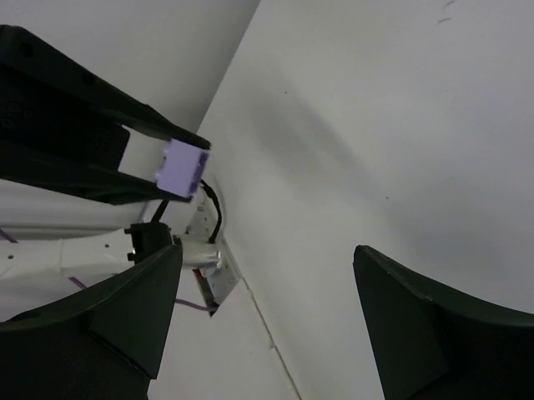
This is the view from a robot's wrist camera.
Would you mind estimating how wide the purple brick is? Use m. ~0.025 m
What's the depth of the purple brick in this frame? Use m. ~0.203 m
